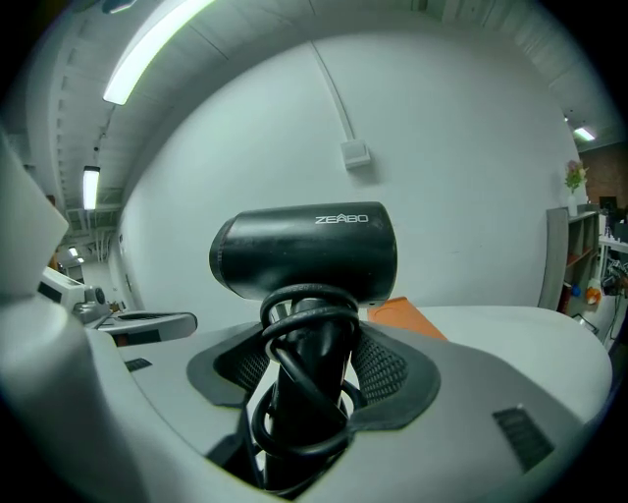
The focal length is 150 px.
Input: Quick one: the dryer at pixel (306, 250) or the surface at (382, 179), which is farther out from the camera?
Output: the surface at (382, 179)
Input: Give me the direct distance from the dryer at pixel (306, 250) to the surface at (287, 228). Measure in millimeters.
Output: approx. 20 mm
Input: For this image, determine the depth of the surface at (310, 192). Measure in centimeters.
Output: approx. 52.5 cm
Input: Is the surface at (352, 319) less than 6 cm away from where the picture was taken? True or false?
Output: false
